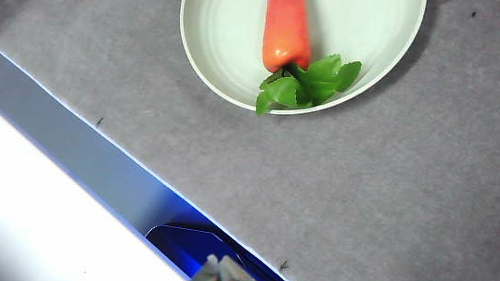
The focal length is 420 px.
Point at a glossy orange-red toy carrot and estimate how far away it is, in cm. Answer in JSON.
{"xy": [285, 44], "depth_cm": 32.5}
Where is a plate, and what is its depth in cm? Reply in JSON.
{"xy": [365, 12], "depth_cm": 35.2}
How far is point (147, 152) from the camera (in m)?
0.383
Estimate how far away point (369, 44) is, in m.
0.346
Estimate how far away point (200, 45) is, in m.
0.378
